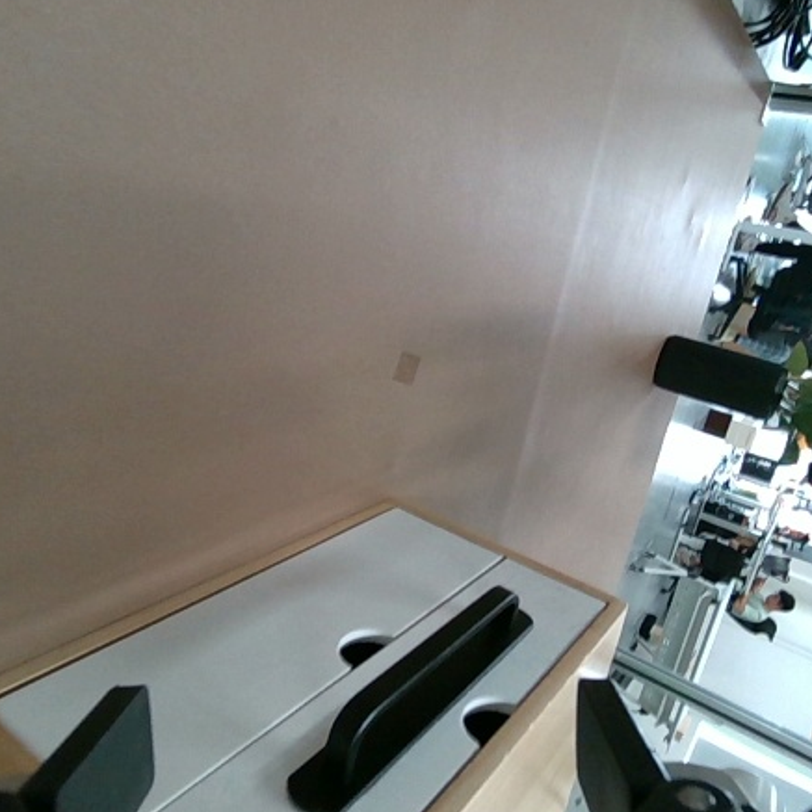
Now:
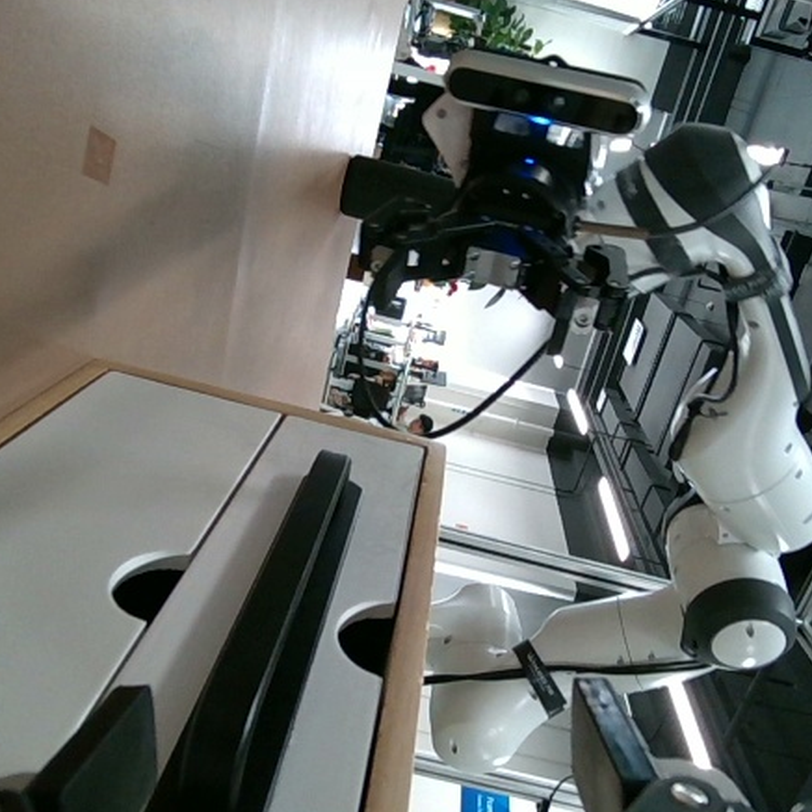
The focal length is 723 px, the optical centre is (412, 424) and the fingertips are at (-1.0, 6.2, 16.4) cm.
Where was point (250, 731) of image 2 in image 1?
[364, 732]
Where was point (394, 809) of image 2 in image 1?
out of view
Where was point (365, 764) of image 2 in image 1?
[441, 787]
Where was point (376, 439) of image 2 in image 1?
[569, 589]
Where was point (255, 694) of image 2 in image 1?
[372, 711]
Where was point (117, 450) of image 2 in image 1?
[381, 561]
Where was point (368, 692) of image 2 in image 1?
[465, 751]
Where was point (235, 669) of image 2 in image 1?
[368, 695]
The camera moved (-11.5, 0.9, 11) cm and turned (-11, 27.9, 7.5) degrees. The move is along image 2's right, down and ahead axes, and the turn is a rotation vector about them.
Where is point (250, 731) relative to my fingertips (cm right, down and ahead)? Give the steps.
In image 1: (364, 732)
Lens distortion: small
With the camera's turn undone = (364, 732) rotated by (11, -27.9, -7.5) degrees = (22, 638)
Disparity in x = 22 - 250 = -228 px
Pixels from centre = 22 - 412 = -390 px
Depth = (focal length · move right - pixels from centre · move ahead) / disparity = (723 · (-11.5) - (-390) · 11) / (-228) = (-8314.5 - (-4290)) / (-228) = -4024.5 / (-228) = 17.7 cm
Right of the camera = (x - centre x) · depth / focal length = (250 - 412) · 17.7 / 723 = -4.0 cm
Down from the camera = (y - centre y) · depth / focal length = (731 - 424) · 17.7 / 723 = 7.5 cm
Offset = (right, down, depth) - fingertips = (-4.0, 7.5, 17.7) - (-1.0, 6.2, 16.4) = (-3.0, 1.3, 1.3) cm
Between the fingers? maybe
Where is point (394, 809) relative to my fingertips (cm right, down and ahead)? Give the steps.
In image 1: out of view, so can't triangulate
Depth by eye ≈ 19.6 cm
Right of the camera = (x - centre x) · depth / focal length = (394 - 412) · 19.6 / 723 = -0.5 cm
Down from the camera = (y - centre y) · depth / focal length = (809 - 424) · 19.6 / 723 = 10.4 cm
Offset = (right, down, depth) - fingertips = (-0.5, 10.4, 19.6) - (-1.0, 6.2, 16.4) = (0.5, 4.2, 3.2) cm
Between the fingers? no
